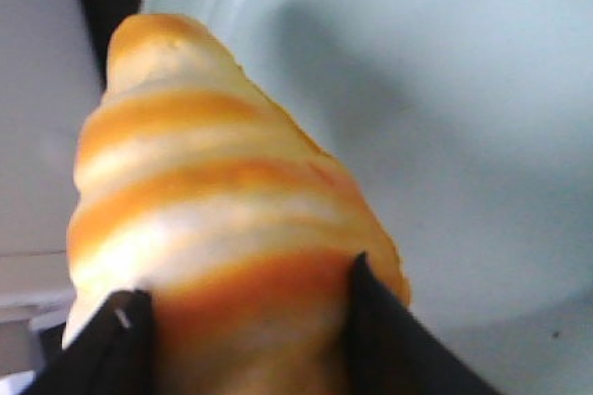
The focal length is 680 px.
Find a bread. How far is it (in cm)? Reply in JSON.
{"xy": [215, 209], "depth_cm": 10.9}
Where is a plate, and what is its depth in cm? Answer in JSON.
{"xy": [457, 6], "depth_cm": 19.4}
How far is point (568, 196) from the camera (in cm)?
17.1
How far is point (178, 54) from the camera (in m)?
0.139
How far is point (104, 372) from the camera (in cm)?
8.6
